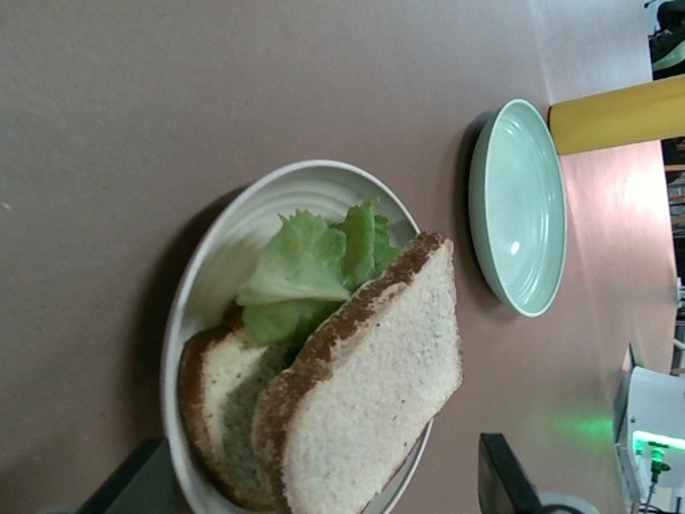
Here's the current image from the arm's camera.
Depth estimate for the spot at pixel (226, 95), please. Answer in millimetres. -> Somewhere near 252 mm.
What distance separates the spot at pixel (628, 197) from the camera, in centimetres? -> That's 94.7 cm.
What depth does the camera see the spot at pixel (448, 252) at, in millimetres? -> The camera is 261 mm from the spot at pixel (448, 252).
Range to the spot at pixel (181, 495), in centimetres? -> It's about 22.4 cm away.
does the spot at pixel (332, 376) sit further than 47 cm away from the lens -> Nope.
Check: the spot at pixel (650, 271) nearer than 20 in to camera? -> Nope.
